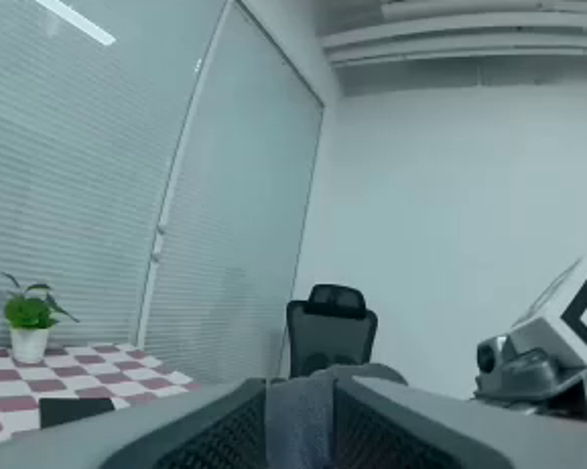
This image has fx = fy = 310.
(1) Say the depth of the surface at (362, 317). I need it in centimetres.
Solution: 169.3cm
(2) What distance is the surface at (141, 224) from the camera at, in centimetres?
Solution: 106.3cm
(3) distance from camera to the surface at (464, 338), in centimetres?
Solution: 162.0cm
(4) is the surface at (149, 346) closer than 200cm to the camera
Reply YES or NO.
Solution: YES
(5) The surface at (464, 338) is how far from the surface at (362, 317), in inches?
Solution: 24.9in
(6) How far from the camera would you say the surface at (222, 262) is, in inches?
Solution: 56.9in
